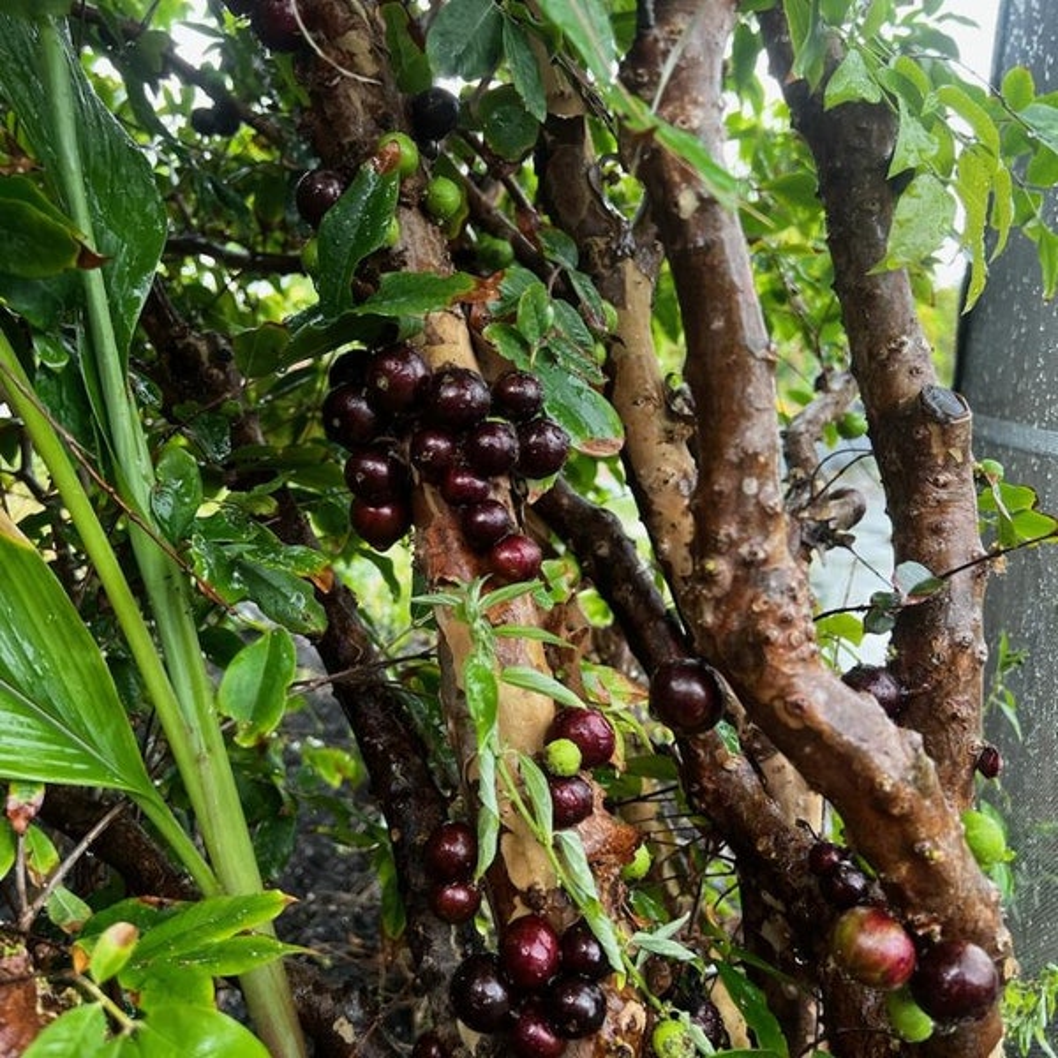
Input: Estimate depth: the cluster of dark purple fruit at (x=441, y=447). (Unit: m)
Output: 0.477 meters
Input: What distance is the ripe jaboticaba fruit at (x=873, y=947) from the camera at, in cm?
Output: 42.3 centimeters
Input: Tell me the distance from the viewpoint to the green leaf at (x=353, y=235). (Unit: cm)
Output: 48.0 centimeters
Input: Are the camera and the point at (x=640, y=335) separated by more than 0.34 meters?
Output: Yes
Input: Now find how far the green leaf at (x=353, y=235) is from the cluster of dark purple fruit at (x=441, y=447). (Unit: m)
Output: 0.073 meters
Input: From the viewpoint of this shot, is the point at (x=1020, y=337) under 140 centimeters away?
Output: Yes
